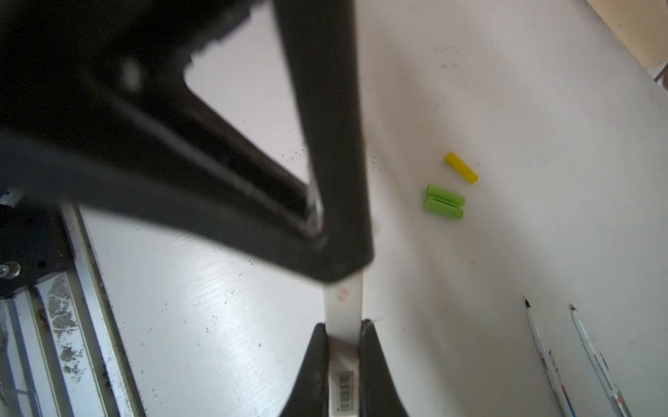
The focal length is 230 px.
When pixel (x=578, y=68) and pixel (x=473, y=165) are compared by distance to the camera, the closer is pixel (x=473, y=165).
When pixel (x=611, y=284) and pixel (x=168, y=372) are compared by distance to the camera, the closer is pixel (x=168, y=372).
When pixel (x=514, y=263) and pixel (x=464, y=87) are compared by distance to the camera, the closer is pixel (x=514, y=263).
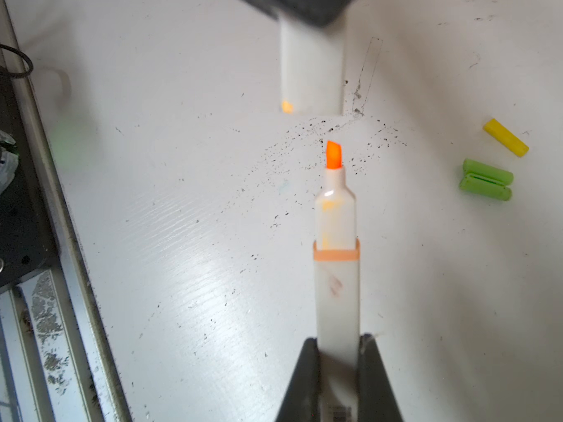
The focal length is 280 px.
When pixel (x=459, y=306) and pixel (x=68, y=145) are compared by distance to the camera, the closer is pixel (x=459, y=306).
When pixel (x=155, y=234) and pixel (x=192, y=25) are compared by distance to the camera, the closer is pixel (x=155, y=234).
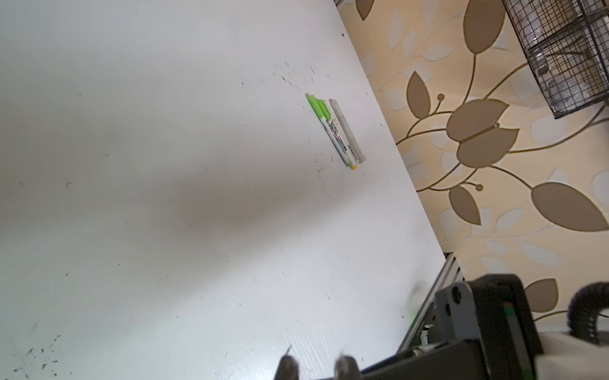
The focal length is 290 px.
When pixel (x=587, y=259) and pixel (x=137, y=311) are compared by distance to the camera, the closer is pixel (x=137, y=311).
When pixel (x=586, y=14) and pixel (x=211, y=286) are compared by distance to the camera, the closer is pixel (x=211, y=286).
